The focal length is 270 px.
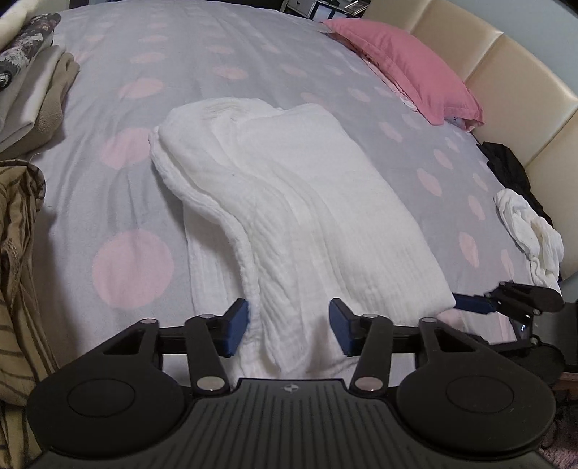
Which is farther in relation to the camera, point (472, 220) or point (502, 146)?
point (502, 146)

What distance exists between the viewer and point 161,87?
12.31 inches

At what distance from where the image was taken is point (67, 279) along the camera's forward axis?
0.15 metres

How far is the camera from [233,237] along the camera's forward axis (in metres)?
0.16

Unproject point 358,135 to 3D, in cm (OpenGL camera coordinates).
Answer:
(11.4, 18.0, -42.2)

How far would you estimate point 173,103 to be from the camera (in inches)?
11.81

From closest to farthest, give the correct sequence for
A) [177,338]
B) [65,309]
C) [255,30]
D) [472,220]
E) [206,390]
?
[206,390] → [177,338] → [65,309] → [472,220] → [255,30]

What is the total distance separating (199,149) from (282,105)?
0.821 ft

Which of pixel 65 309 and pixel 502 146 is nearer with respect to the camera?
pixel 65 309

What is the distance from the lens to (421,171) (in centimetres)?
44.2

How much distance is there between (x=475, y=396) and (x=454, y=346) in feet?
0.11

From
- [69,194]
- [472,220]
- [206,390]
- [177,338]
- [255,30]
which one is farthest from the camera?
[255,30]

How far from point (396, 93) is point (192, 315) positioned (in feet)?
2.72

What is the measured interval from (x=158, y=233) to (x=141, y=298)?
0.190 feet

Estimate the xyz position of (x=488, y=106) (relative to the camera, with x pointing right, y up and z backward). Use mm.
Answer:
(759, 522, -724)

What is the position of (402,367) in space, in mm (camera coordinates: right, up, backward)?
(98, -112, -206)

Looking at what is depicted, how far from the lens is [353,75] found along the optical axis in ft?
2.09

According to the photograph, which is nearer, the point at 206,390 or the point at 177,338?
the point at 206,390

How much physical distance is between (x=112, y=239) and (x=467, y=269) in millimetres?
442

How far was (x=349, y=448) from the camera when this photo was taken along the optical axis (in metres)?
0.04

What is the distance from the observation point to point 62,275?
0.15 meters

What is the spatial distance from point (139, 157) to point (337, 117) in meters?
0.34

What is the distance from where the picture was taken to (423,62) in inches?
27.55
